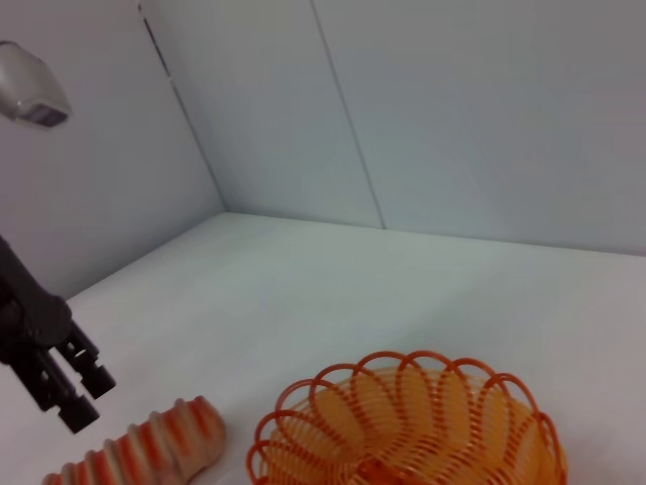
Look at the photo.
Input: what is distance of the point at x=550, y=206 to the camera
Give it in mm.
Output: 523mm
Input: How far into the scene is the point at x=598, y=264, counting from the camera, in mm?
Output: 494mm
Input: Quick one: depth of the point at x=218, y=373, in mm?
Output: 551mm
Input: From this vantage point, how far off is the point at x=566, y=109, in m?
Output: 0.464m
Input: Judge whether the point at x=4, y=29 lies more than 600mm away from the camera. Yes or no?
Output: yes
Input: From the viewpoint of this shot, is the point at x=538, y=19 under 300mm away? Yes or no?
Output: no
